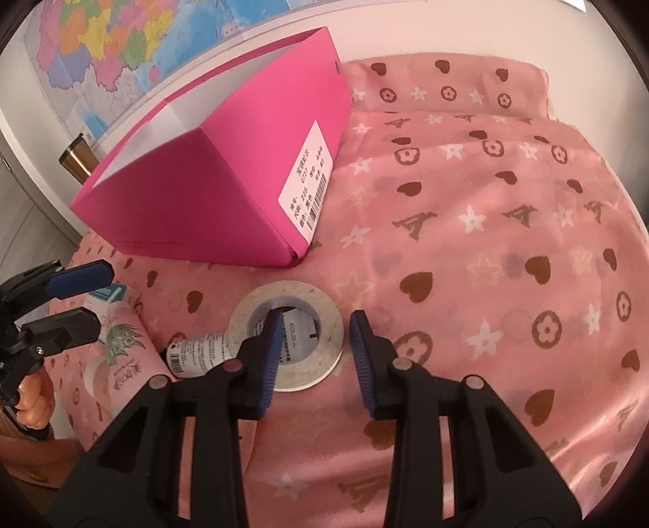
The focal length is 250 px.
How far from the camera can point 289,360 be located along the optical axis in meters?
0.119

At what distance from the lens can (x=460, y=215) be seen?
0.456 feet

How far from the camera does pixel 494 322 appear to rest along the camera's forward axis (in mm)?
99

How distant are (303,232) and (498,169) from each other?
0.513 feet

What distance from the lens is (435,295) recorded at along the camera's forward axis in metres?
0.120

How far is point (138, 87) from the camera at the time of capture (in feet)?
1.003

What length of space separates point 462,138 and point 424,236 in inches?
4.94

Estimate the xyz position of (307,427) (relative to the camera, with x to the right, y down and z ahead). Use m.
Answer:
(-0.004, 0.081, 0.099)

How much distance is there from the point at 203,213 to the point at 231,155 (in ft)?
0.148

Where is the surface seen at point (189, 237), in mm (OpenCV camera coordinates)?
(-87, -13, 158)

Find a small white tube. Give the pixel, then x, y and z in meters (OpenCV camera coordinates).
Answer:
(199, 353), at (-0.065, 0.055, 0.122)

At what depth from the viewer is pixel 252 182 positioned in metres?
0.107

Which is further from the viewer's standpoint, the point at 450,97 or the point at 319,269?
the point at 450,97

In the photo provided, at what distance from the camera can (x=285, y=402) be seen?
11.0 centimetres

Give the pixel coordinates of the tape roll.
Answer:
(286,337)

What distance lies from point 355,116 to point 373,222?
0.542ft

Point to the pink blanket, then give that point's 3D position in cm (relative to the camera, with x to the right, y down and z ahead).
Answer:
[507,243], at (11.5, -0.8, 11.8)

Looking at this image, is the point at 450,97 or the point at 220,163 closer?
the point at 220,163

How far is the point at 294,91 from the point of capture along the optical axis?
0.431 ft

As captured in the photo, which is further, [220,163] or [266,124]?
[266,124]
